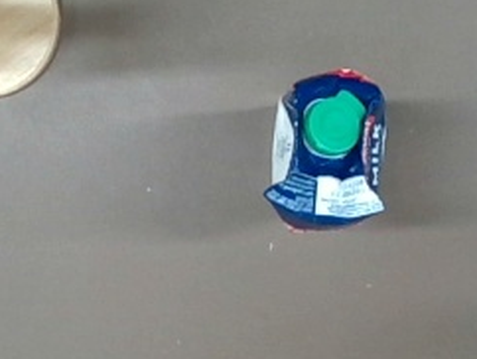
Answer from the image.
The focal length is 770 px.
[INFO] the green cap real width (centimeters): 3.1
